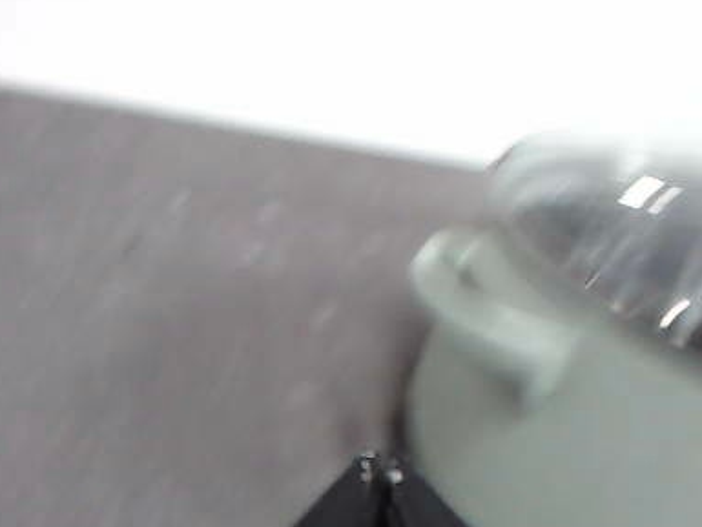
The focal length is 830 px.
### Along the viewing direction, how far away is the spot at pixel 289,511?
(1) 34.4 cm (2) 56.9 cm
1

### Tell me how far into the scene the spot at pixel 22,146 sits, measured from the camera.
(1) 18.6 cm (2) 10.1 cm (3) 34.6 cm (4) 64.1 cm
4

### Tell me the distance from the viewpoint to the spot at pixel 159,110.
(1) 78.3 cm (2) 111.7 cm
1

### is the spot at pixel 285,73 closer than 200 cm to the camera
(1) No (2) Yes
2

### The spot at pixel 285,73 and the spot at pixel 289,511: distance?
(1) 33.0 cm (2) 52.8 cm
2

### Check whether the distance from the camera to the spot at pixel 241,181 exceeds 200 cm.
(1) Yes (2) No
2

